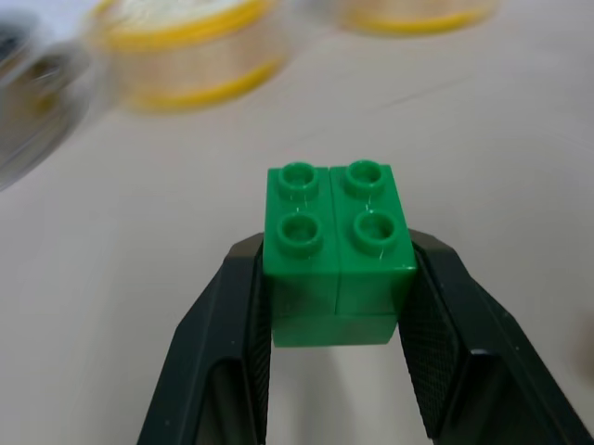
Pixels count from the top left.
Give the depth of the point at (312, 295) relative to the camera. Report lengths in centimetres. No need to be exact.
8 centimetres

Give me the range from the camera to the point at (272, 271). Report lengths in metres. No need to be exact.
0.07 metres

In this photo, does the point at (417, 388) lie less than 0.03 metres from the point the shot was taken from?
nope

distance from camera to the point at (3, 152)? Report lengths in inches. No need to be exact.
10 inches

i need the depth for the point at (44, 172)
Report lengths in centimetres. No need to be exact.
27 centimetres

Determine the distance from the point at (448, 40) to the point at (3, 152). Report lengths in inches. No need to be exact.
15 inches

